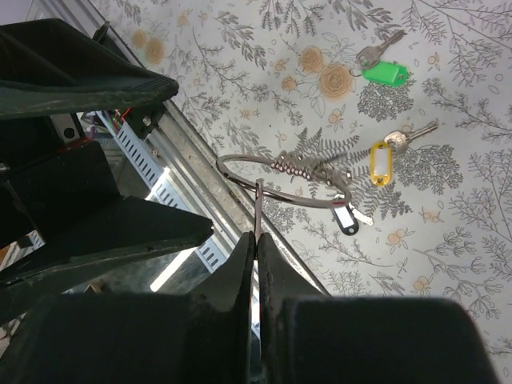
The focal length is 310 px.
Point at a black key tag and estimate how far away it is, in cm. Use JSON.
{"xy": [349, 226], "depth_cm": 37.3}
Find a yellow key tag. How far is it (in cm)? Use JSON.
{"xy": [381, 160], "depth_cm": 34.8}
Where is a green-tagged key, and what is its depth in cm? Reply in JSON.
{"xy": [388, 74], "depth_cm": 33.3}
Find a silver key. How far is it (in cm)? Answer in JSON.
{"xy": [369, 58], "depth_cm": 34.1}
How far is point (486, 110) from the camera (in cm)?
30.1
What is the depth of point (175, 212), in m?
0.17
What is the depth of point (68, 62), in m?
0.14
